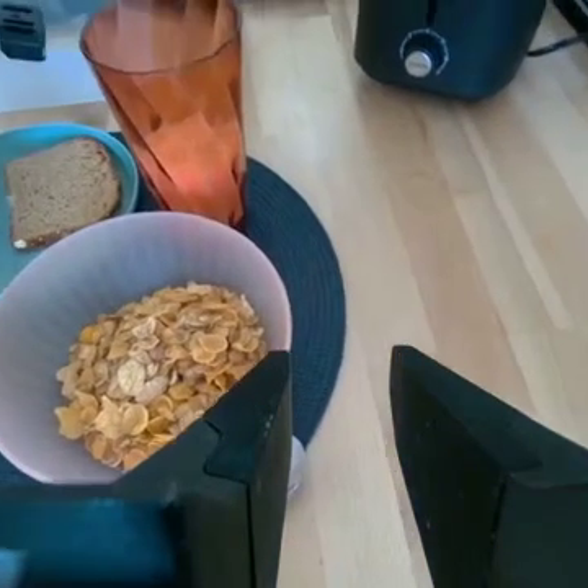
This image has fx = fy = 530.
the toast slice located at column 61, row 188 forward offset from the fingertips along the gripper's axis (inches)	13.6
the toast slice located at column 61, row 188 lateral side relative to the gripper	left
